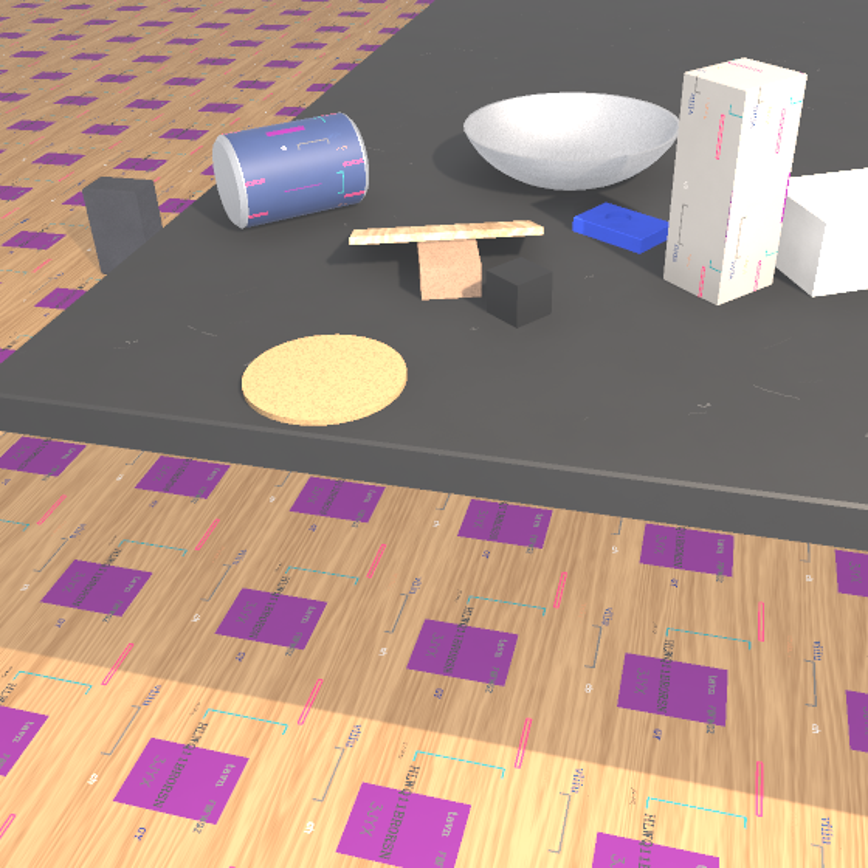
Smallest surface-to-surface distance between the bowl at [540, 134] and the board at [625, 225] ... 2.5 cm
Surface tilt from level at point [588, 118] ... 48 degrees
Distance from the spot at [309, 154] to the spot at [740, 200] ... 33.6 cm
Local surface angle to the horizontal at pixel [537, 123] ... 45 degrees
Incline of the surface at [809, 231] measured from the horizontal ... 90 degrees
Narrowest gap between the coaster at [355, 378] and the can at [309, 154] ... 17.9 cm
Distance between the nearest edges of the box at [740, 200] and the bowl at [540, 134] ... 11.6 cm
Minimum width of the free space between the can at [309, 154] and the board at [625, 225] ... 17.0 cm
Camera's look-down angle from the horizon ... 34 degrees
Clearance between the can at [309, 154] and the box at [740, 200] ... 25.6 cm
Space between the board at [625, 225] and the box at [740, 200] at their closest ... 4.2 cm
